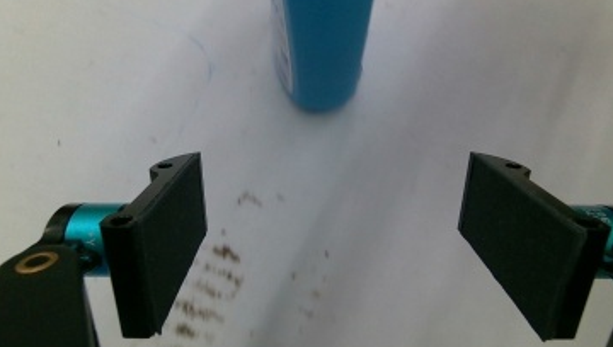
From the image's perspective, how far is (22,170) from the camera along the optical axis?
0.726 ft

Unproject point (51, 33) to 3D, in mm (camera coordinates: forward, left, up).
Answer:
(251, 178, 98)

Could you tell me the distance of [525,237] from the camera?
82 mm

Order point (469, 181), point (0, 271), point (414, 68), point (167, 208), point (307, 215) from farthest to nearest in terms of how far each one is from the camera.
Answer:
point (414, 68), point (307, 215), point (469, 181), point (167, 208), point (0, 271)

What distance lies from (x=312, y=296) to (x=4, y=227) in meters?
0.184

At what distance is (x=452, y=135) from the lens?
0.224m

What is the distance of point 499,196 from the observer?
91 millimetres

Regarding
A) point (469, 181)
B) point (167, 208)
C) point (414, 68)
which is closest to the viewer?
point (167, 208)

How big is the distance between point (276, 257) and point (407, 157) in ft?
0.316

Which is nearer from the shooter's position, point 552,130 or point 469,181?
point 469,181

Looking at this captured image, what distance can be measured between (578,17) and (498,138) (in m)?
0.110

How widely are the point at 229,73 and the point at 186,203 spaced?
16.4 centimetres

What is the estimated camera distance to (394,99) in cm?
23.1

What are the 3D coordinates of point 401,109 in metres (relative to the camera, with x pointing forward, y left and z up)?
(0.229, -0.059, 0.040)

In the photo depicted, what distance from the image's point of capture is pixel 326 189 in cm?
21.5

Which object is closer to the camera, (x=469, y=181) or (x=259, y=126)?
(x=469, y=181)

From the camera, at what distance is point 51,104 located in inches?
9.22

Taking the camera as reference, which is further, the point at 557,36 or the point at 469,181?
the point at 557,36

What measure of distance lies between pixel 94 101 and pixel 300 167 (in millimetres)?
142

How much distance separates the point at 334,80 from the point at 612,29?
7.85 inches

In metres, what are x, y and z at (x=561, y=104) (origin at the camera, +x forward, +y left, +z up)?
(0.229, -0.158, 0.043)

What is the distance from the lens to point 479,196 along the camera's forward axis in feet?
0.333

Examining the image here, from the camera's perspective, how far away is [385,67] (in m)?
0.238
